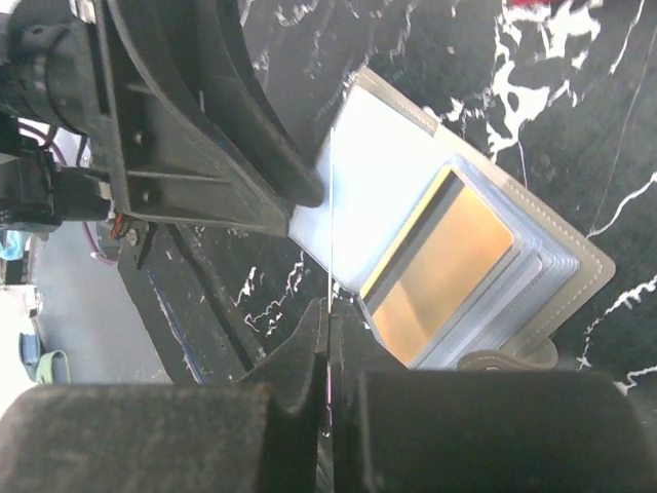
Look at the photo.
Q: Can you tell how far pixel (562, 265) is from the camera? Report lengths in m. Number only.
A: 0.170
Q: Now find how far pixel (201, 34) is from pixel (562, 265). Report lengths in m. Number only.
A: 0.196
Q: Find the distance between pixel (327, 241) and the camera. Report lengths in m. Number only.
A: 0.252
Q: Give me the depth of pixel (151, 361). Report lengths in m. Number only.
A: 0.495
